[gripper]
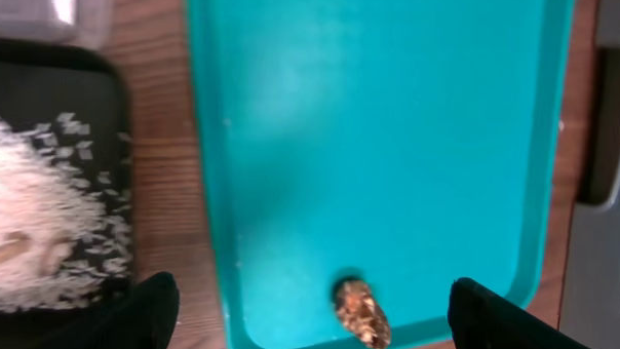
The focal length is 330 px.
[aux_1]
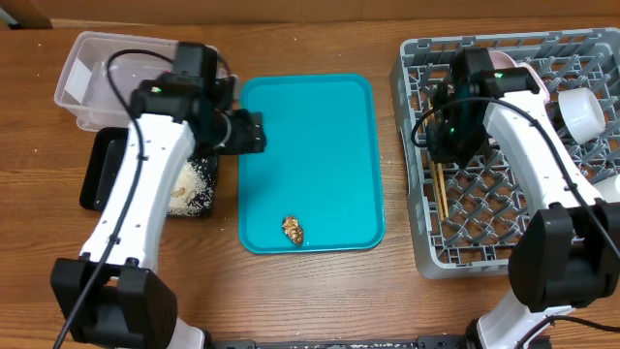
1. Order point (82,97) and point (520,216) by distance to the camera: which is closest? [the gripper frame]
point (82,97)
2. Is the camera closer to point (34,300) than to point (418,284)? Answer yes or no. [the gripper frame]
yes
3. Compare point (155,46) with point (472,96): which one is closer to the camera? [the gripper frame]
point (155,46)
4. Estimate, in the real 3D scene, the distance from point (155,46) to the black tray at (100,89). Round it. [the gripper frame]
4 cm
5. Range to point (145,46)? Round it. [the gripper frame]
22 cm
